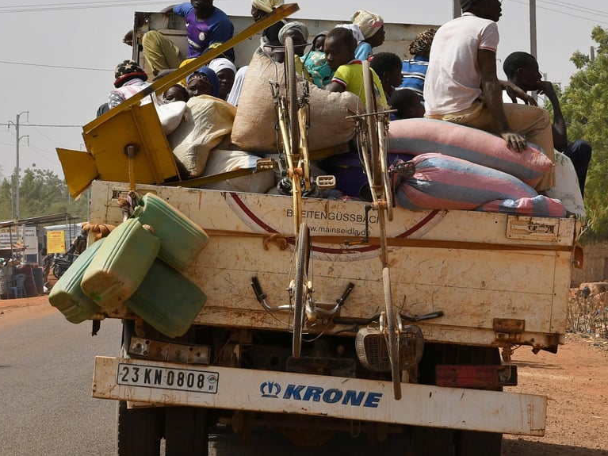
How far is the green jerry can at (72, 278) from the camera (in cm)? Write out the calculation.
Edges: (94, 241), (90, 319)
True span: about 32.8 cm
Span in pixels = sqrt((94 - 90)^2 + (319 - 241)^2) = 78 px
Focal length: about 2060 px
Distance from the camera = focal length * true span / span in pixels = 2060 * 32.8 / 78 = 866.3 cm
